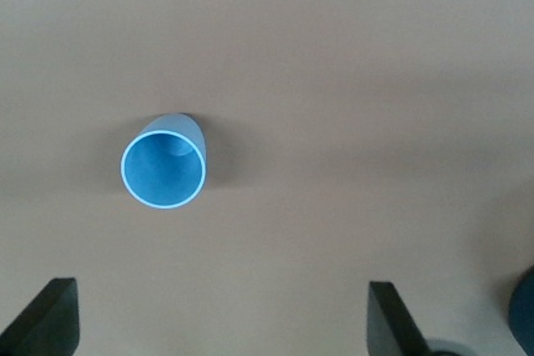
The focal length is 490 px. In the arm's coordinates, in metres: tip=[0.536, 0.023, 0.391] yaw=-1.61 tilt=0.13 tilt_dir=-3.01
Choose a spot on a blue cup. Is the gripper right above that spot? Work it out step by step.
Blue cup: at (164, 159)
Going straight down, the gripper lands at: (237, 80)
Error right in the picture ≈ -0.084 m
Error up in the picture ≈ -0.084 m
Picture right, in the arm's axes = (cos(yaw), sin(yaw)) = (cos(-1.61), sin(-1.61)) = (-0.039, -0.999)
Picture up, in the arm's axes = (-sin(yaw), cos(yaw)) = (0.999, -0.039)
Move = error right * picture right + error up * picture up = -0.084 * (-0.039, -0.999) + (-0.084) * (0.999, -0.039) = (-0.081, 0.087) m
Goal = tip + move = (0.536, 0.023) + (-0.081, 0.087) = (0.455, 0.110) m
Distance to move = sqrt((-0.081)^2 + 0.087^2) = 0.119 m
Lined up (within 0.02 m)? 0.119 >= 0.02, so no
